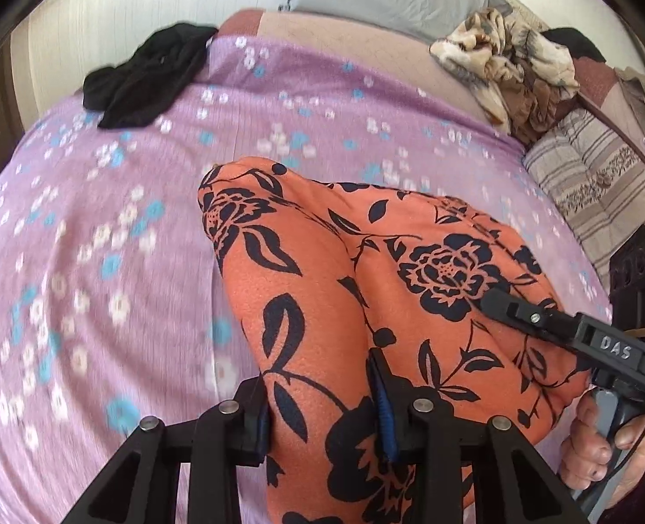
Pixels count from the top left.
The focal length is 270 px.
- what depth is the purple flowered bedsheet located at (104, 248) at
Answer in mm. No need to be exact.
- About 192 millimeters from the camera.
- Which is closest to the camera between pixel (320, 400) and the orange garment located at (306, 292)?
- It's pixel (320, 400).
- Distance between the purple flowered bedsheet located at (104, 248) and the orange garment located at (306, 292) please
Answer in mm. No need to be exact.
- Close to 220 millimeters.
- camera to pixel (478, 312) distance pls
Answer in mm. No need to be exact.
- I'd estimate 160 millimeters.
